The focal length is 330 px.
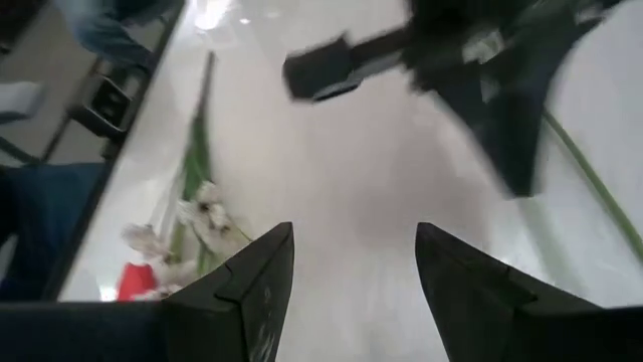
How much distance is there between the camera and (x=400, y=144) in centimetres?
25.7

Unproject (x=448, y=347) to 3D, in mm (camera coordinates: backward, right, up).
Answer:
(-85, 32, -43)

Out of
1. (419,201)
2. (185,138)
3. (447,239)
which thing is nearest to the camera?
(447,239)

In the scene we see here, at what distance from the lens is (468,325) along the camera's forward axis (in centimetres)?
7.4

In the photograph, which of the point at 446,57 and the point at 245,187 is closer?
the point at 446,57

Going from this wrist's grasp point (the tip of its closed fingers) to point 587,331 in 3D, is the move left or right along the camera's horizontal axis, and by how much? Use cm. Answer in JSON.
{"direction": "right", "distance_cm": 2.6}

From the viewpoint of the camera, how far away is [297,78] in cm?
15.0

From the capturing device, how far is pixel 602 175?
0.208 metres

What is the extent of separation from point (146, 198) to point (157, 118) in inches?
4.02

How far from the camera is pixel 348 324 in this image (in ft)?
0.655

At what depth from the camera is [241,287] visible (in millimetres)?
64

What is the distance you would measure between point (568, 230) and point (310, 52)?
0.185 metres

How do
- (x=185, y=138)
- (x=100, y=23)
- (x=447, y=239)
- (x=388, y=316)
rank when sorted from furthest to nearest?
(x=100, y=23) → (x=185, y=138) → (x=388, y=316) → (x=447, y=239)

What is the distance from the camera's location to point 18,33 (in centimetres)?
274.7

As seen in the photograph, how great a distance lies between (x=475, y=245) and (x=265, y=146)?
18.6 centimetres

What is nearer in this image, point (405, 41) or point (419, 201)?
point (405, 41)

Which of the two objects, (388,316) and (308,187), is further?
(308,187)

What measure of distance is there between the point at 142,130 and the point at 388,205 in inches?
10.83

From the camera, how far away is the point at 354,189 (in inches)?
9.71

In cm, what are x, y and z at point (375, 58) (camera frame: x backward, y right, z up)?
(-14.4, 2.2, 5.5)

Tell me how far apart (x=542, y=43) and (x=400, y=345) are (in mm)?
168

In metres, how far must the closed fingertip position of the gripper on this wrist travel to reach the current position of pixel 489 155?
0.094

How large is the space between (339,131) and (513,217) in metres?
0.147

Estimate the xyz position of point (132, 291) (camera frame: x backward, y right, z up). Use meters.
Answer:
(-0.208, -0.126, -0.070)

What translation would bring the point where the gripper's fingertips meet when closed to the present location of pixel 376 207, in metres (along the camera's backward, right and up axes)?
(-0.126, 0.026, 0.000)

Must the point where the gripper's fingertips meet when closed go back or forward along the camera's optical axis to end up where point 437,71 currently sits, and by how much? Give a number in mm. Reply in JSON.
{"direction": "forward", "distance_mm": 34}

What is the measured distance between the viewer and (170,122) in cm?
33.9
